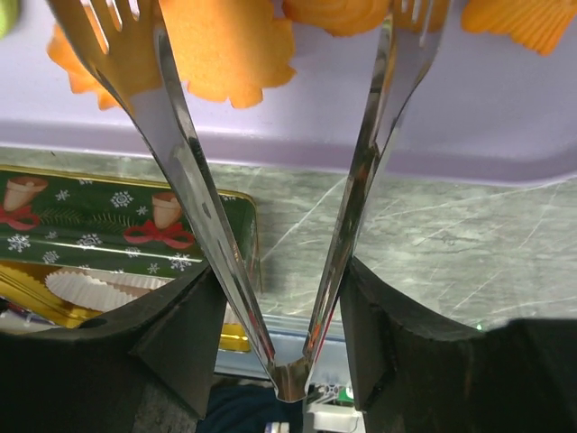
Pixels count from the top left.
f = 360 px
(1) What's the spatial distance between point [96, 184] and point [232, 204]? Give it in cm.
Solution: 7.7
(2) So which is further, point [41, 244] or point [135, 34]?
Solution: point [41, 244]
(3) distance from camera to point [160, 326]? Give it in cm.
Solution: 7.7
